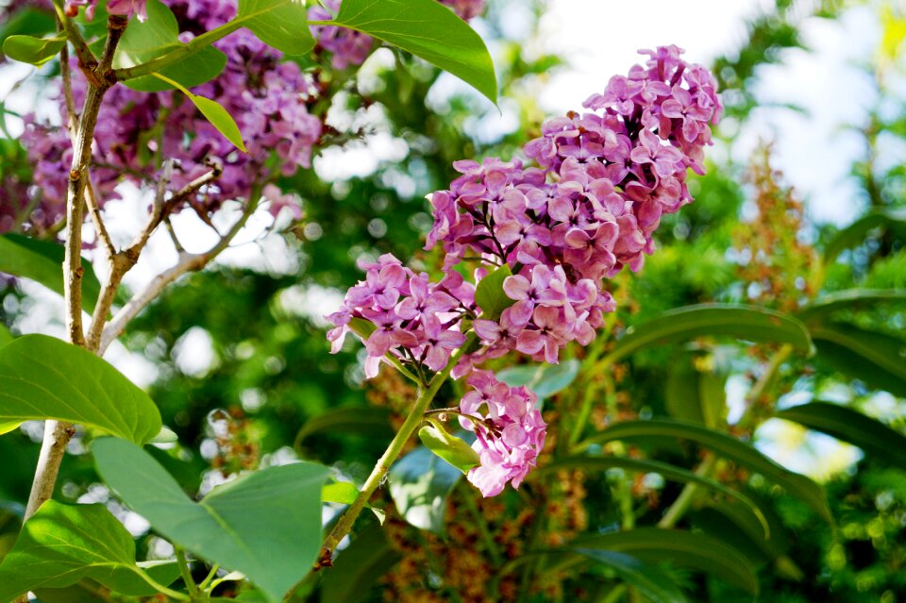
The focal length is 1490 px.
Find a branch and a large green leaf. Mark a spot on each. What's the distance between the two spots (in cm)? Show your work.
Branch: pixel (73, 249), depth ≈ 55.3 cm
Large green leaf: pixel (725, 451), depth ≈ 88.4 cm
Difference in the image plane ≈ 32.0 cm
Depth difference = 88.4 - 55.3 = 33.1 cm
Straight-line distance = √(difference in the image plane² + depth difference²) = √(32.0² + 33.1²) = 46.0 cm
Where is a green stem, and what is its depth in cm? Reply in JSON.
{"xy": [389, 456], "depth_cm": 52.2}
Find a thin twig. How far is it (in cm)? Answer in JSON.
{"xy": [172, 276], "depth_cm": 65.9}
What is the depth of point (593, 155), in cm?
55.9
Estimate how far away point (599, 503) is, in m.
1.183
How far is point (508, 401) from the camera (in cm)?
55.3
